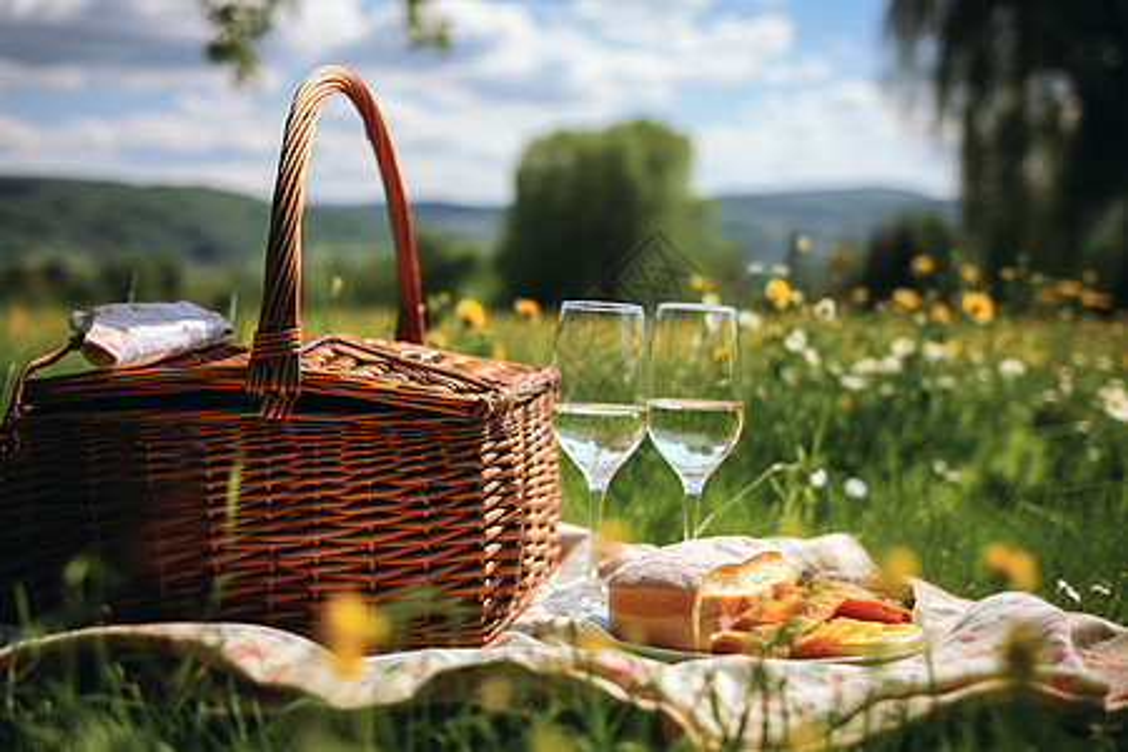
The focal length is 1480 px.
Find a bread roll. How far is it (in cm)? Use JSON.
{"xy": [693, 590], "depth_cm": 98.3}
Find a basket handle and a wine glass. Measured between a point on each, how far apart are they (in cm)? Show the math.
Basket handle: pixel (287, 241), depth ~ 98.9 cm
Wine glass: pixel (600, 404), depth ~ 104.7 cm
Difference across the image ~ 23.8 cm
Depth difference = 104.7 - 98.9 = 5.8 cm
Total distance = sqrt(difference across the image**2 + depth difference**2) = sqrt(23.8**2 + 5.8**2) = 24.5 cm
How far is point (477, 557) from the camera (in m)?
1.040
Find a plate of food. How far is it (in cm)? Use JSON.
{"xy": [748, 607], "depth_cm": 102.5}
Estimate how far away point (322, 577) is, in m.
1.019
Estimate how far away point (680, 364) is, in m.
1.059
